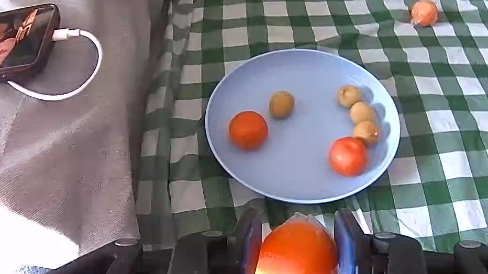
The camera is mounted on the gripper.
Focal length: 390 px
[request] In a depth visualization where nearer surfaces are drawn brighter, which would appear brighter, the phone or the small orange fruit at (248,126)?
[reply] the phone
[request] If the phone and the small orange fruit at (248,126) traded places in a tray, with the phone moving to where the small orange fruit at (248,126) is, which way in the image would the phone move, left or right?
[reply] right
[request] Were the small orange fruit at (248,126) and the phone swapped, would the camera then see the phone to the left or right of the small orange fruit at (248,126)?
[reply] right
[request] Is this statement true or false: the blue plate at (289,169) is smaller than the small orange fruit at (248,126) in real life?
[reply] false
[request] Trimming the image from the bottom edge upward, which of the small orange fruit at (248,126) or the phone stays visible longer?
[reply] the phone
[request] If the phone gets picked up only if it is not closer to the camera than the small orange fruit at (248,126), does the phone get picked up?
[reply] no
